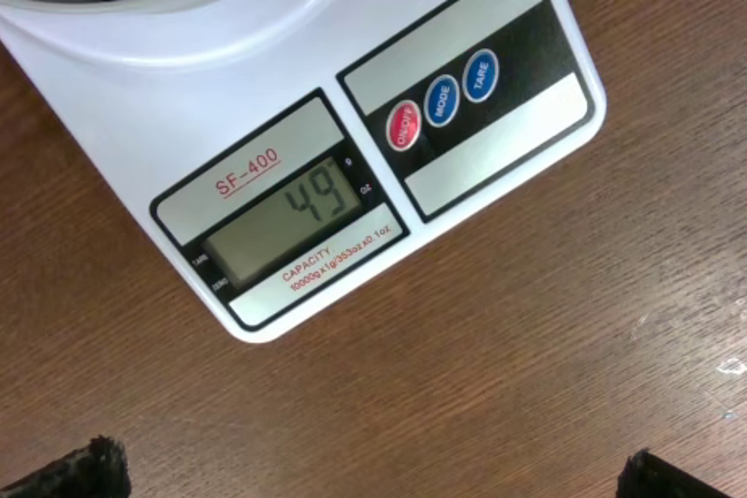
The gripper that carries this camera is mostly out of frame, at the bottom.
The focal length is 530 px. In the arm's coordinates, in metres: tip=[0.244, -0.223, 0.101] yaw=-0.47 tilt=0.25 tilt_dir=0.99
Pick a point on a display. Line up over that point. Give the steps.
Display: pixel (314, 201)
Spot straight below the gripper: (371, 320)
Offset right in the picture ≈ -0.019 m
Offset up in the picture ≈ 0.046 m
Picture right, in the arm's axes = (cos(yaw), sin(yaw)) = (cos(-0.47), sin(-0.47)) = (0.892, -0.453)
Picture up, in the arm's axes = (-sin(yaw), cos(yaw)) = (0.453, 0.892)
Move = offset right × picture right + offset up × picture up = -0.019 × (0.892, -0.453) + 0.046 × (0.453, 0.892) = (0.004, 0.050) m
Goal = tip + move = (0.244, -0.223) + (0.004, 0.050) = (0.248, -0.173) m
Distance to move = √(0.004² + 0.050²) = 0.050 m
Already lined up (within 0.02 m)? 0.050 ≥ 0.02, so no
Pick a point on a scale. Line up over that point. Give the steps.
Scale: pixel (301, 130)
Spot straight below the gripper: (371, 320)
Offset right in the picture ≈ -0.023 m
Offset up in the picture ≈ 0.069 m
Picture right, in the arm's axes = (cos(yaw), sin(yaw)) = (cos(-0.47), sin(-0.47)) = (0.892, -0.453)
Picture up, in the arm's axes = (-sin(yaw), cos(yaw)) = (0.453, 0.892)
Move = offset right × picture right + offset up × picture up = -0.023 × (0.892, -0.453) + 0.069 × (0.453, 0.892) = (0.011, 0.072) m
Goal = tip + move = (0.244, -0.223) + (0.011, 0.072) = (0.255, -0.151) m
Distance to move = √(0.011² + 0.072²) = 0.073 m
Already lined up (within 0.02 m)? 0.073 ≥ 0.02, so no
